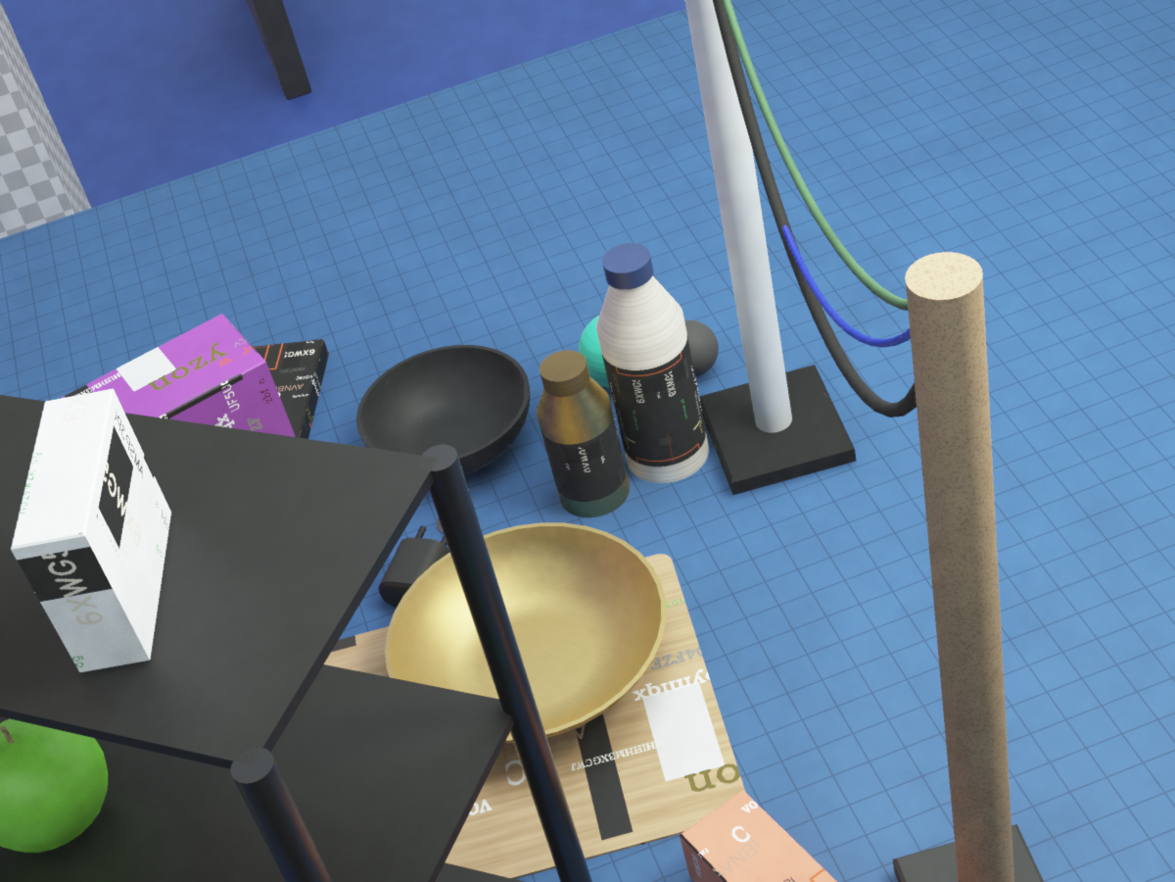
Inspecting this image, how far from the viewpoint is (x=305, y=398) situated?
4.419 ft

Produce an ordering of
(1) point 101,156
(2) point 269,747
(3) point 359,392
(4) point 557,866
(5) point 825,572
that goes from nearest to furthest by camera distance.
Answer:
1. (2) point 269,747
2. (4) point 557,866
3. (5) point 825,572
4. (3) point 359,392
5. (1) point 101,156

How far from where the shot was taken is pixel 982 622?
771mm

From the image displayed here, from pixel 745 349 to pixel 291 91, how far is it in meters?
2.139

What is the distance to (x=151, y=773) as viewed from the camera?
0.905 metres

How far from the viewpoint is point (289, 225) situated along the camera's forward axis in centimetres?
154.3

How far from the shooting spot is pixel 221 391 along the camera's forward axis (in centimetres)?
107.2

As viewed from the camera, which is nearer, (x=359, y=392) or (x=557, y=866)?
(x=557, y=866)

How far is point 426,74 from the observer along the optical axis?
10.369 ft

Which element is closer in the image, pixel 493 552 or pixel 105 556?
pixel 105 556

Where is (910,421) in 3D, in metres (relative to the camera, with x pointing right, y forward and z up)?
(0.214, 1.235, 0.013)

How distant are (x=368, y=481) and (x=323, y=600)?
67mm

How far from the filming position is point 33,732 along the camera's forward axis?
85.8 cm

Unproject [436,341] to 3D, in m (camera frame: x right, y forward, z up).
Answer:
(-0.113, 1.392, 0.074)

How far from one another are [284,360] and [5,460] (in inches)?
21.65

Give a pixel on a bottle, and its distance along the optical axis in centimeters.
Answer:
[649, 369], 116.9 centimeters

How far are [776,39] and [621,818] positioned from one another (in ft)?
2.674

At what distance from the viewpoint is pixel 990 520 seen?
73.7 cm
